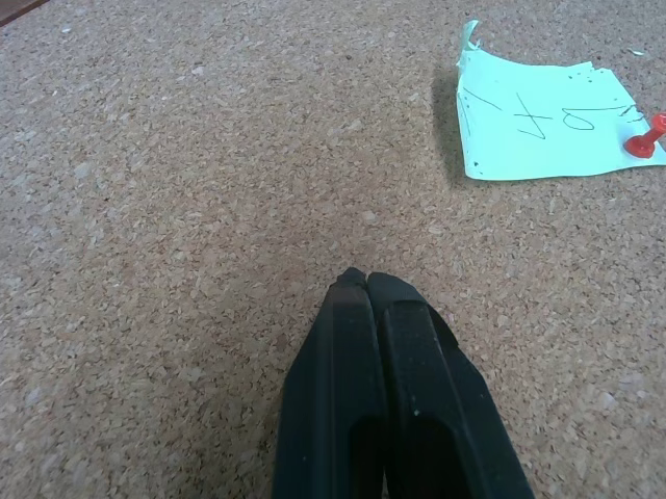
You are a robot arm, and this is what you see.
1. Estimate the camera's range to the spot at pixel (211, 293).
The camera is 10.6 centimeters from the spot at pixel (211, 293).
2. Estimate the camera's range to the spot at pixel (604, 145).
The camera is 13.5 centimeters from the spot at pixel (604, 145).
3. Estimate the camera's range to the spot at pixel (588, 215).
The camera is 12.1 centimeters from the spot at pixel (588, 215).
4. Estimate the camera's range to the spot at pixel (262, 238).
The camera is 11.4 centimeters from the spot at pixel (262, 238).
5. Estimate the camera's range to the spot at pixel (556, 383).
The camera is 9.7 centimeters from the spot at pixel (556, 383).
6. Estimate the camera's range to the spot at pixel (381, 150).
The camera is 13.1 centimeters from the spot at pixel (381, 150).
